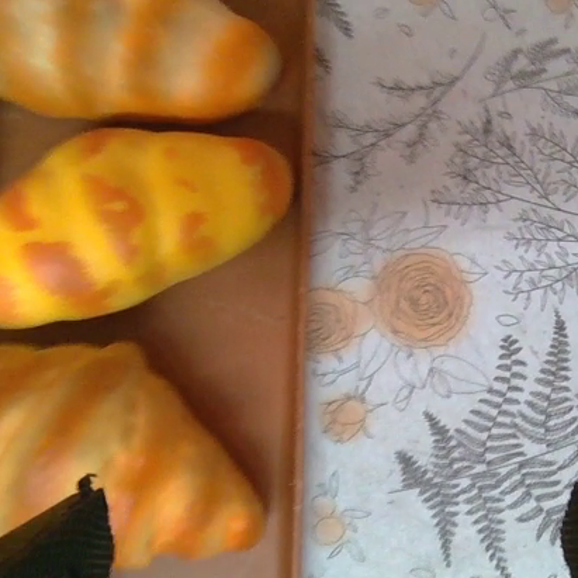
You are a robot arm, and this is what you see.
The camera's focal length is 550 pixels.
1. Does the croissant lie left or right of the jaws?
left
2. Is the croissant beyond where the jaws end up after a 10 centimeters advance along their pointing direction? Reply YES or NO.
NO
